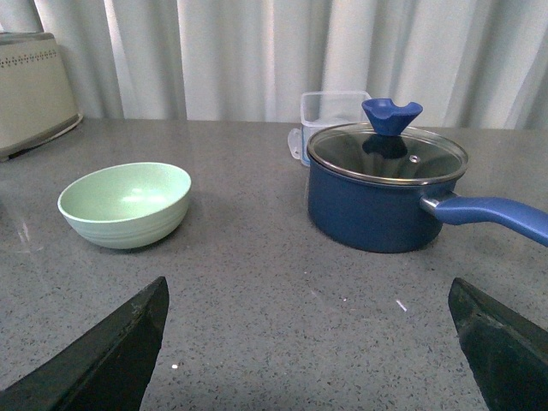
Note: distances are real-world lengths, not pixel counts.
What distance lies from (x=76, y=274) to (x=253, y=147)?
0.38 m

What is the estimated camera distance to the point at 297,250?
367 millimetres

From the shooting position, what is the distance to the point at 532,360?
0.07 m

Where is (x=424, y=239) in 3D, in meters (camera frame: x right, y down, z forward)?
(0.157, 0.031, 0.357)

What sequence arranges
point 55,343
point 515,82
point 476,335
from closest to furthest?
point 476,335 → point 55,343 → point 515,82

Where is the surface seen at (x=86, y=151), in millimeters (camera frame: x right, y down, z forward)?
(-345, -107, 620)

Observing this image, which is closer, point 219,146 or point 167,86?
point 219,146

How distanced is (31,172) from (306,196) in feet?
1.46

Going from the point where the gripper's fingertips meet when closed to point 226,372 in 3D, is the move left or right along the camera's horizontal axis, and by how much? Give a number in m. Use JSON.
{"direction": "left", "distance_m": 0.043}

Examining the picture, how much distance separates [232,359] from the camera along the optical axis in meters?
0.25

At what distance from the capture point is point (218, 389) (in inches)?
9.24

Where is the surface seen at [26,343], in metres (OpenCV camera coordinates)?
(-0.195, 0.105, 0.265)

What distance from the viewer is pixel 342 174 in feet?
1.08

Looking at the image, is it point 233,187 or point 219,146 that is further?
point 219,146

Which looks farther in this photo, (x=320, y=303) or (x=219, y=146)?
(x=219, y=146)

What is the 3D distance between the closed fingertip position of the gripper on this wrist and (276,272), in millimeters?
240

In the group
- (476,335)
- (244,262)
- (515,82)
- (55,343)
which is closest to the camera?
(476,335)

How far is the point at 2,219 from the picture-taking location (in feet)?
1.38

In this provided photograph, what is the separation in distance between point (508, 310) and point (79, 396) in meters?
0.10

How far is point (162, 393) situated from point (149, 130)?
60.0cm

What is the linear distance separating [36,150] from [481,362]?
2.438ft

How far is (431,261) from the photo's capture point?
35.2cm

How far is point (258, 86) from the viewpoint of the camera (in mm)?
744

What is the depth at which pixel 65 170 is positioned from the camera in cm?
54.7

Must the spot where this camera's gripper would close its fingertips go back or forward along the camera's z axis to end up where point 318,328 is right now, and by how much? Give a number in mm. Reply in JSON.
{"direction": "forward", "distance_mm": 178}

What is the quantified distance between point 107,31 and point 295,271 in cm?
67.5

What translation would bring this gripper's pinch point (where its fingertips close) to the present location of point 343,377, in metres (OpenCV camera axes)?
(0.041, 0.097, 0.141)
